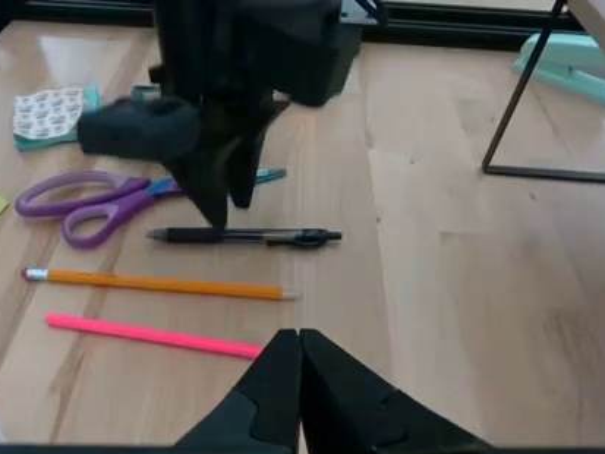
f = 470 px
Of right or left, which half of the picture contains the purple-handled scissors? left
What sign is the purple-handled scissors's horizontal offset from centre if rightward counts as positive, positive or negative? negative
